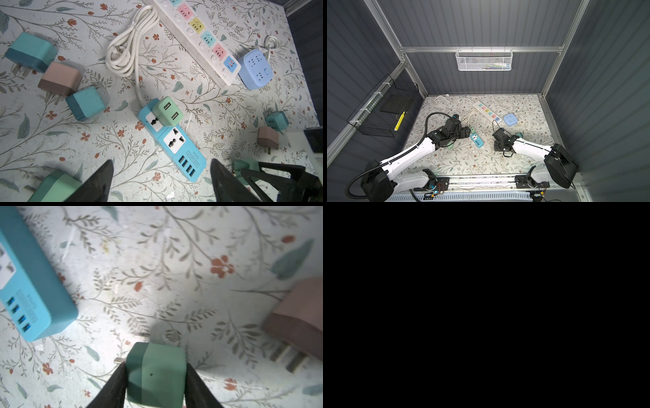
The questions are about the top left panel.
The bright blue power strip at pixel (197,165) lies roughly 15.2 cm from the fingertips.
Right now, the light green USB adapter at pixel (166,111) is 8.3 cm from the gripper tips.
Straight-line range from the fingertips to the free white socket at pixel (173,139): 12.5 cm.
